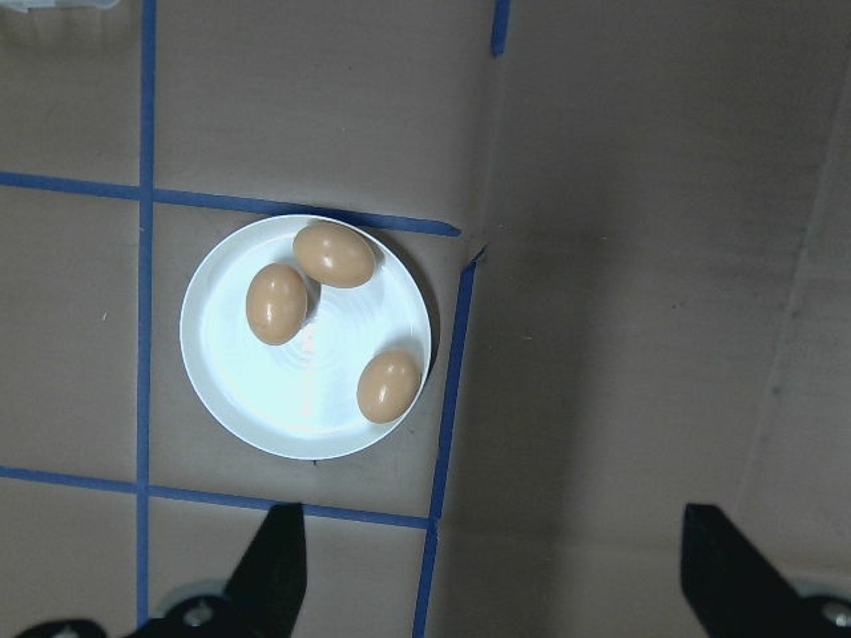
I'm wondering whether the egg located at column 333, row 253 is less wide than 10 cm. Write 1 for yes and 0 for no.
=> 1
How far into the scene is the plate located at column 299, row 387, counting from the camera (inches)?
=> Somewhere near 18.5 in.
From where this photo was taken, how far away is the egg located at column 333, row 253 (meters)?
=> About 0.412 m.
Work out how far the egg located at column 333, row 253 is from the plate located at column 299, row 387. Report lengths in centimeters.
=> 11.8 cm
